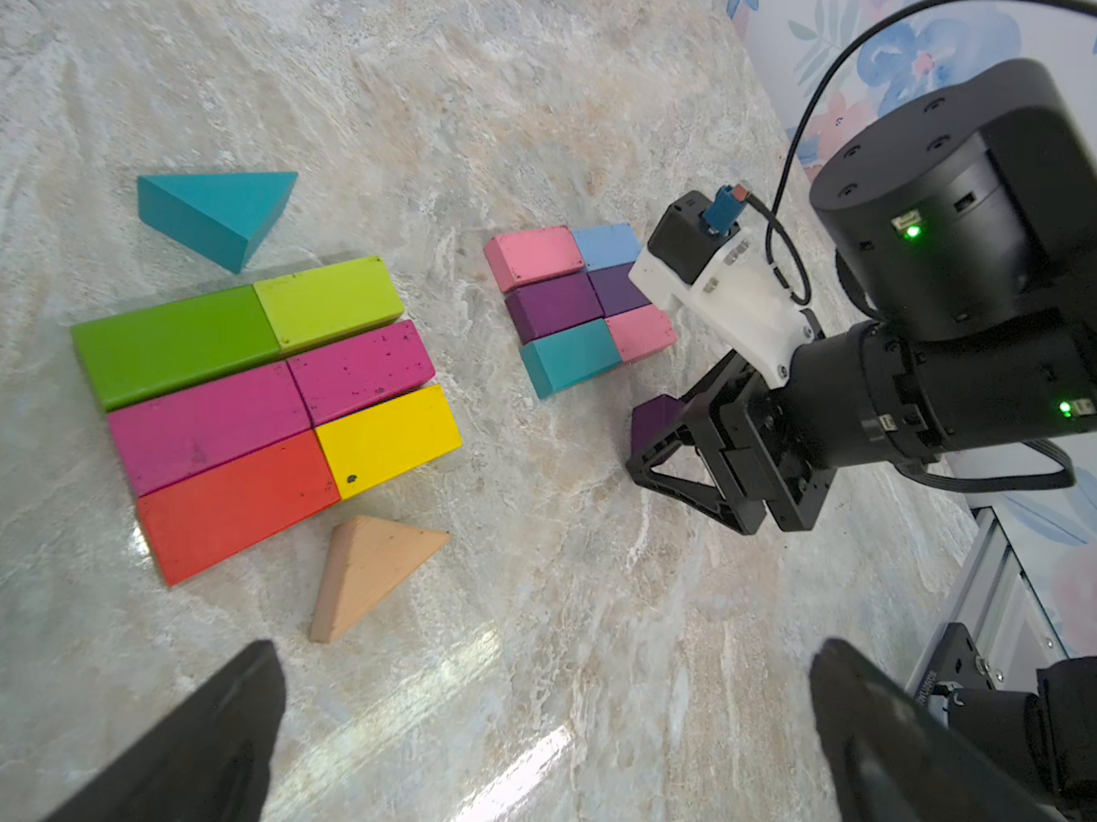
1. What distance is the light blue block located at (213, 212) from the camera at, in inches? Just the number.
8.5
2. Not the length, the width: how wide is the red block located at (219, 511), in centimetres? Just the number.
2.9
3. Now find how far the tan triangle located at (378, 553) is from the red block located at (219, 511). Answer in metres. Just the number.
0.057
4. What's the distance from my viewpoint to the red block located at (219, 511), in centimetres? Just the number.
19.5
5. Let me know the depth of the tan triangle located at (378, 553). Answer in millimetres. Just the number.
208
